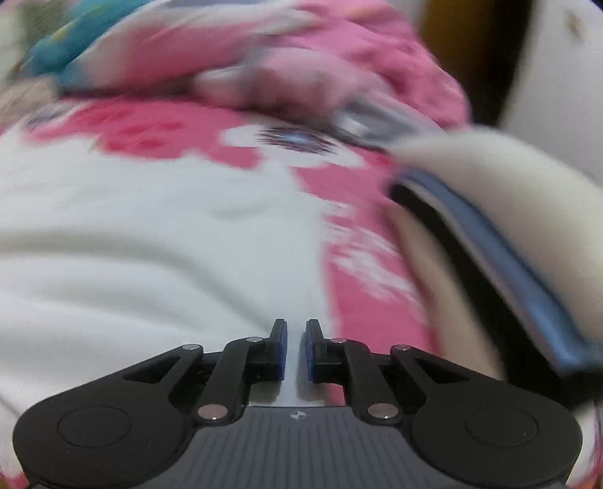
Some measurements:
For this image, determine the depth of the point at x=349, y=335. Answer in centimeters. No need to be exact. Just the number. 18
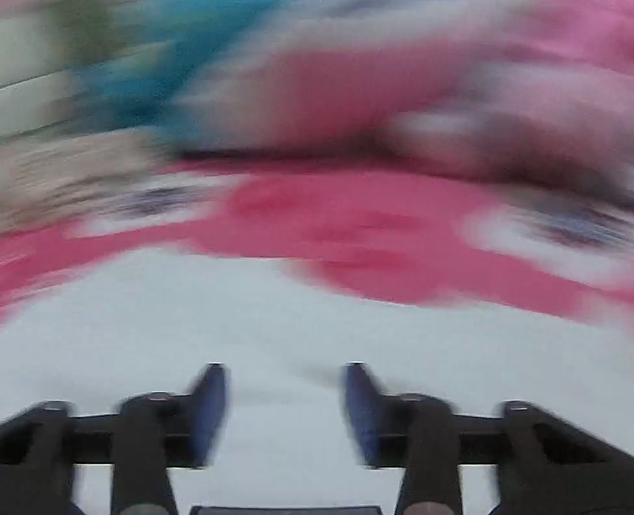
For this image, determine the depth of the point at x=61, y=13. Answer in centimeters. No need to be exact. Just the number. 108
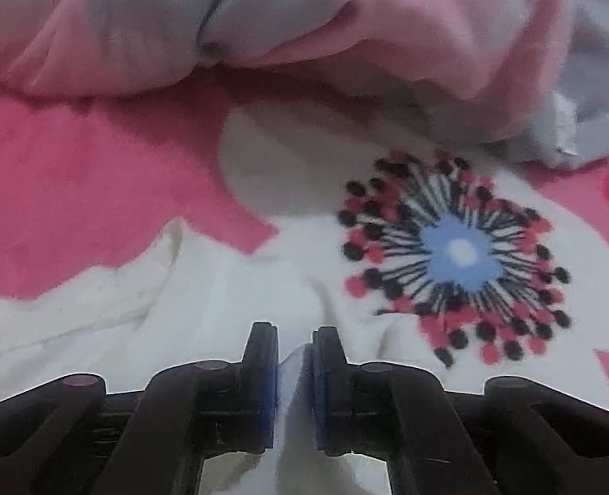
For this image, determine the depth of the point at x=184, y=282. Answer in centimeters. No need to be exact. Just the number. 21
